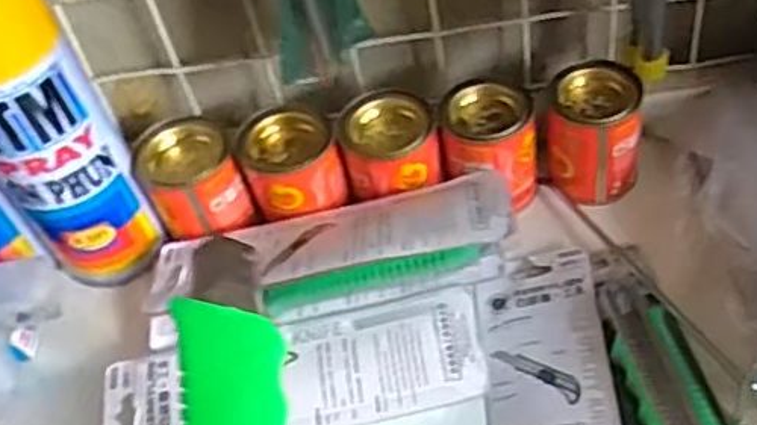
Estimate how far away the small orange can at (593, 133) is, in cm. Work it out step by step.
Opposite edges: (593, 60), (593, 205)
Actual span: about 8.6 cm
Span in the image = 205 - 60 = 145 px
Focal length: about 890 px
Depth = focal length * actual span / span in the image = 890 * 8.6 / 145 = 52.8 cm
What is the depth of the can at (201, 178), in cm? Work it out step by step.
Opposite edges: (166, 120), (214, 234)
Actual span: about 7.1 cm
Span in the image = sqrt((214 - 166)^2 + (234 - 120)^2) = 124 px
Depth = focal length * actual span / span in the image = 890 * 7.1 / 124 = 51.0 cm
